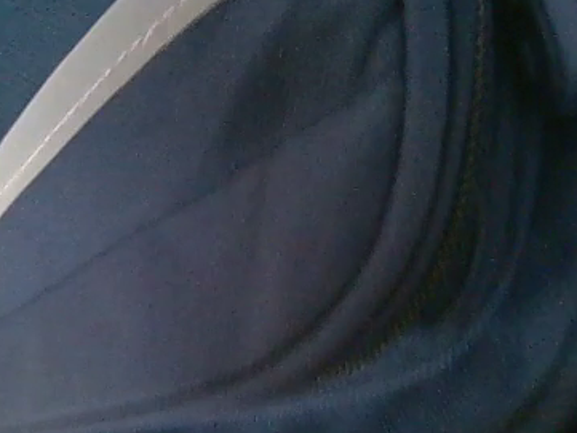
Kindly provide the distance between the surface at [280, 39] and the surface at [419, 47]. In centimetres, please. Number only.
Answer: 1.9
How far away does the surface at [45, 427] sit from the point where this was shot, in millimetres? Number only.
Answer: 154
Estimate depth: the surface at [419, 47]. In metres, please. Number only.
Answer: 0.082
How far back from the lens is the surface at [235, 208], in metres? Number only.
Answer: 0.104
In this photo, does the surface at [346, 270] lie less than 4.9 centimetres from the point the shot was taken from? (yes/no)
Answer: No
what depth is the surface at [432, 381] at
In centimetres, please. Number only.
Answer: 9.6
